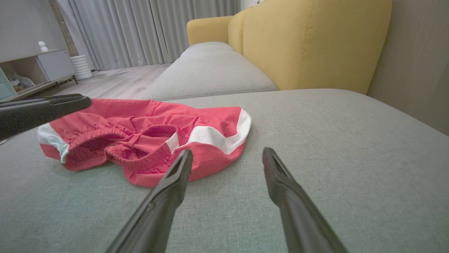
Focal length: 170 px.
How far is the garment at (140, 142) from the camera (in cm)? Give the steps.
True size ≈ 29.7 cm
Opposite edges: (38, 134), (242, 151)
Apparent size = √((242 − 38)² + (151 − 134)²) = 205 px
Depth = focal length × true size ÷ apparent size = 170 × 29.7 ÷ 205 = 24.6 cm
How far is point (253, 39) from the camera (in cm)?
114.4
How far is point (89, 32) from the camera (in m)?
3.15
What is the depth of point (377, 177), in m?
0.20
